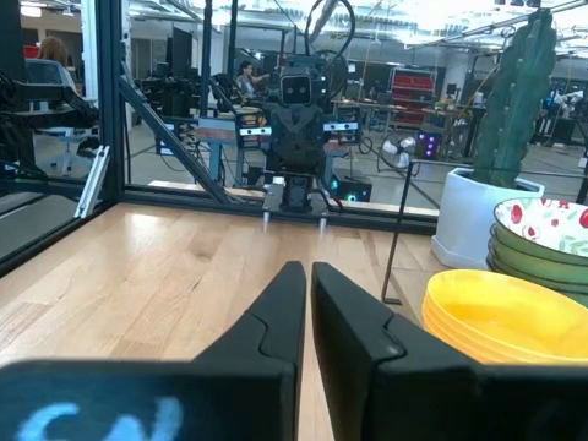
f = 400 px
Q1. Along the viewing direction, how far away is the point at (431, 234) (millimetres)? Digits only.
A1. 610

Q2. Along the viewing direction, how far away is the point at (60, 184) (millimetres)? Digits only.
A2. 613

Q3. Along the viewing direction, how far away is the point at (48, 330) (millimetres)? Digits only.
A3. 326

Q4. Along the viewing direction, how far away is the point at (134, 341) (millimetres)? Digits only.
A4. 327

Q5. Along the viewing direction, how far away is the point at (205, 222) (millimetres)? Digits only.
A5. 574

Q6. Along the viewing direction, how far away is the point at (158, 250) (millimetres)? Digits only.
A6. 479

